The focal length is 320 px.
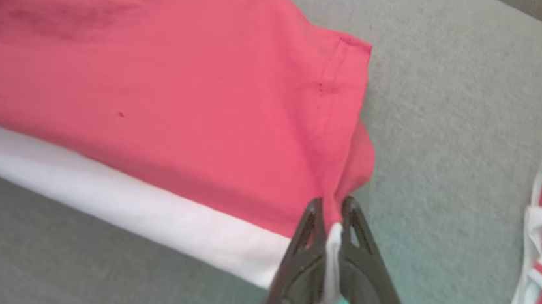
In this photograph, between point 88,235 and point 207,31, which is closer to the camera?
point 88,235

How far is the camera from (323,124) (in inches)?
5.57

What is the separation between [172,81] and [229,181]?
0.061m

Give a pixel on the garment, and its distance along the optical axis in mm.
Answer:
(138,52), 174 mm

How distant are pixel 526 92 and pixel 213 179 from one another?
0.204 meters

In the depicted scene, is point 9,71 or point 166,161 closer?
point 166,161

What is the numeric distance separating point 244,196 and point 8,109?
10.7 centimetres

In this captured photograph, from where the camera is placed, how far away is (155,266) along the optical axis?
14.0cm

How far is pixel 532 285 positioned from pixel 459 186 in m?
0.056

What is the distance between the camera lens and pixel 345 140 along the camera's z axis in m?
0.133

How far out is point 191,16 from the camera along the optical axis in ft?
0.612

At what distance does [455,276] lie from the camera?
0.131 m

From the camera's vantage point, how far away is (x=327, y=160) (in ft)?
0.428

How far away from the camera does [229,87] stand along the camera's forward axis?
16.3 centimetres

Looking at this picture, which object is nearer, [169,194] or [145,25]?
[169,194]

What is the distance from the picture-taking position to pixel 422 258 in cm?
13.5

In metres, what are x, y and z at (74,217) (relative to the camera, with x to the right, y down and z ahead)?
(-0.084, 0.029, 0.151)

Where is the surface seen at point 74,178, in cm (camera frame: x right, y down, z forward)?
(-7.6, 1.1, 13.8)
